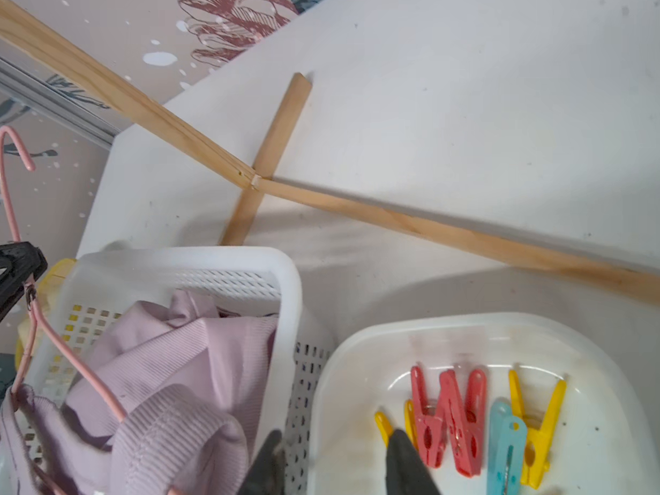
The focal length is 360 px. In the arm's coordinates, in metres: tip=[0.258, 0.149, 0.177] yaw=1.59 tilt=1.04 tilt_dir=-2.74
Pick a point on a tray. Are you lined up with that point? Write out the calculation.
Tray: at (594, 479)
Where the gripper would land, going straight down: (478, 442)
Offset right in the image ≈ 0.053 m
Offset up in the image ≈ -0.015 m
Image right, in the arm's axes = (cos(yaw), sin(yaw)) = (cos(1.59), sin(1.59)) = (-0.019, 1.000)
Image up, in the arm's axes = (-sin(yaw), cos(yaw)) = (-1.000, -0.019)
Move = offset right × image right + offset up × image up = 0.053 × (-0.019, 1.000) + (-0.015) × (-1.000, -0.019) = (0.014, 0.053) m
Goal = tip + move = (0.258, 0.149) + (0.014, 0.053) = (0.272, 0.202) m
Distance to move = √(0.014² + 0.053²) = 0.055 m
Lined up (within 0.02 m)? 0.055 ≥ 0.02, so no
